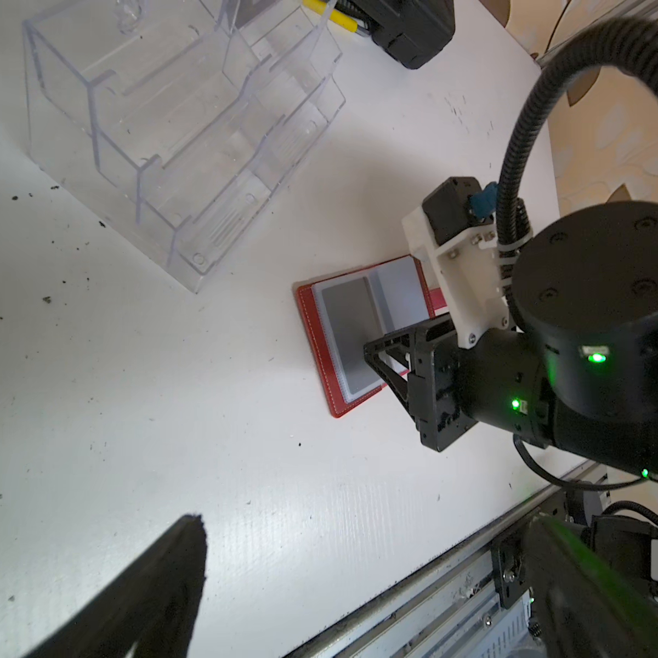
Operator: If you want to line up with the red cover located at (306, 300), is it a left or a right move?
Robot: Left
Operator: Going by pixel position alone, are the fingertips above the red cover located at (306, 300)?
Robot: No
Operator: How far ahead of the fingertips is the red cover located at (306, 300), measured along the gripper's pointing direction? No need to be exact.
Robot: 21 cm
